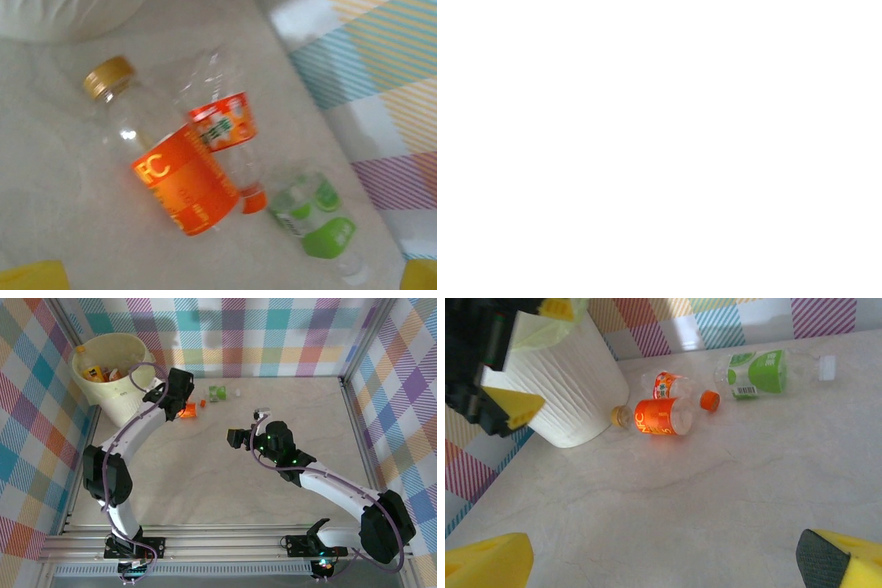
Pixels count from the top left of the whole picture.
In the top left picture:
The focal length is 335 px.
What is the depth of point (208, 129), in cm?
28.9
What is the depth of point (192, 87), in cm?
28.9
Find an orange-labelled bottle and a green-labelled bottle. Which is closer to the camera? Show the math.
Orange-labelled bottle: at (183, 189), depth ≈ 25.3 cm
Green-labelled bottle: at (317, 217), depth ≈ 32.9 cm
Depths: 25.3 < 32.9
Closer to the camera: orange-labelled bottle
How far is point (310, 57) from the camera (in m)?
0.40
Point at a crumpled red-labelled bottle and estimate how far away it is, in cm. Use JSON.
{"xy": [223, 126], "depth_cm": 28.6}
